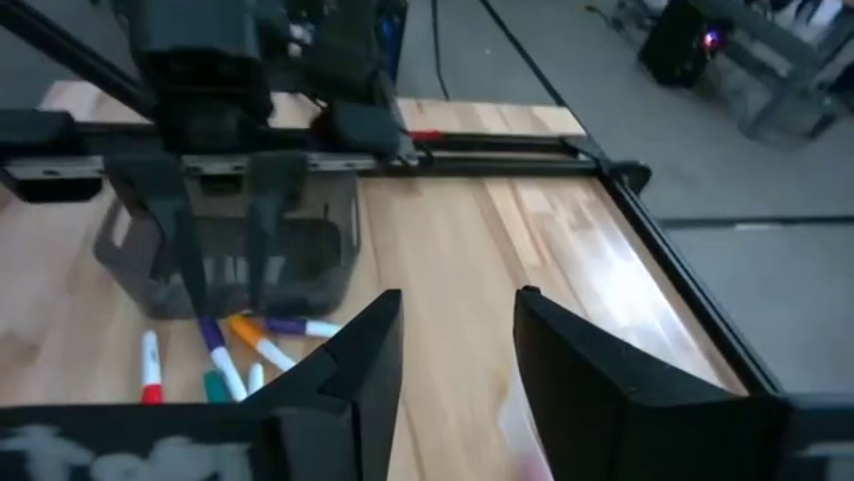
Is the pink dry-erase marker seen at (152, 380) at a distance of less than 200 mm from the tips of the gripper fingers?
Options: No | Yes
No

Looking at this wrist-camera photo, should the end effector go up or down to be pointed right at the green marker seen at (215, 382)?
Options: up | down
down

If I wanted my jaws lined up with the green marker seen at (215, 382), how far would I slide sideways?
Options: 174 mm to the left | 174 mm to the right
174 mm to the left

